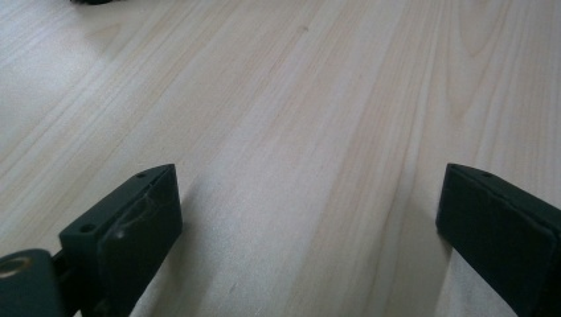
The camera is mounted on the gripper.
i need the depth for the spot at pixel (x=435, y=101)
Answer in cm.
12.6 cm.
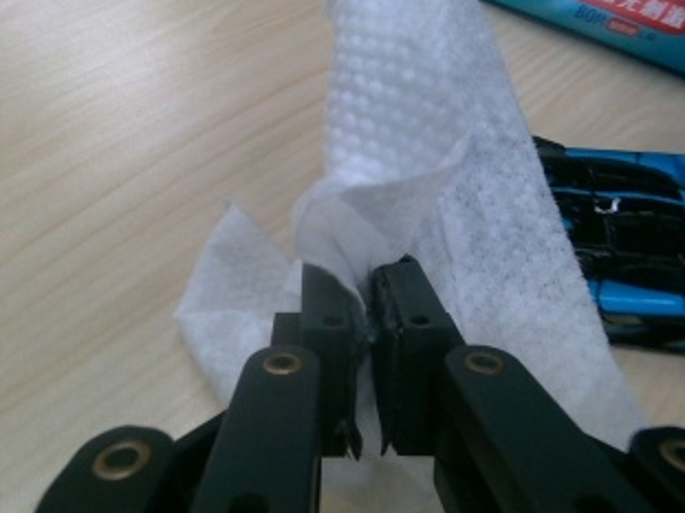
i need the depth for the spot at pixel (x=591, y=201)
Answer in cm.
14.7 cm.
